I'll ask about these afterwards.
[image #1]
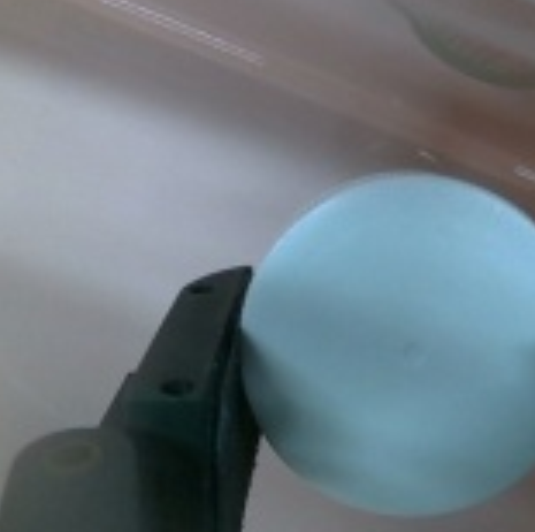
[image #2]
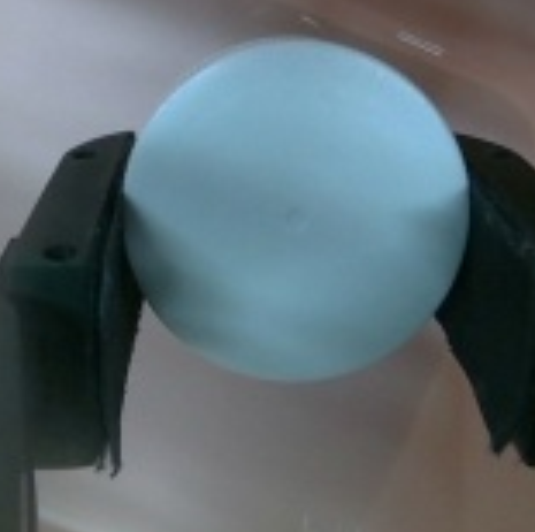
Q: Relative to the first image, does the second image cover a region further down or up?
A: Down
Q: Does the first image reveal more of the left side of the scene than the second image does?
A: Yes
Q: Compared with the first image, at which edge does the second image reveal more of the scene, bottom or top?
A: Bottom
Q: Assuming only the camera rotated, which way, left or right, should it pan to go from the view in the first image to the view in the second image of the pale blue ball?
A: Right
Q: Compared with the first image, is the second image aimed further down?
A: Yes
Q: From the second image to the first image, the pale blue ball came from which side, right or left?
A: Left
